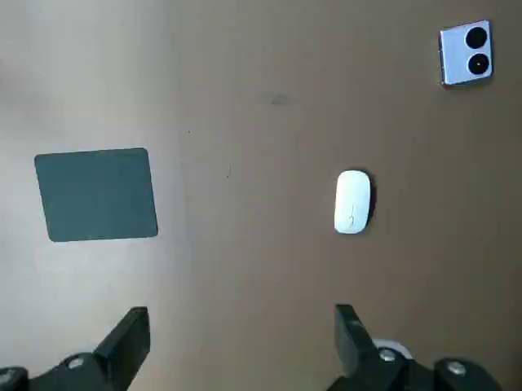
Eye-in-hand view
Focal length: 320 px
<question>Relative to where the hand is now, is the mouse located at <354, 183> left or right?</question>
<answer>right</answer>
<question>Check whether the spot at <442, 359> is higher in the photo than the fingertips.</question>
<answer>no</answer>
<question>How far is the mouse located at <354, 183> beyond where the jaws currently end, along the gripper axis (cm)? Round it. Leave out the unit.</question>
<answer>39</answer>
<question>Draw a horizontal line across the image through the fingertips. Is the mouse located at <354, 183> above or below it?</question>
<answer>above</answer>
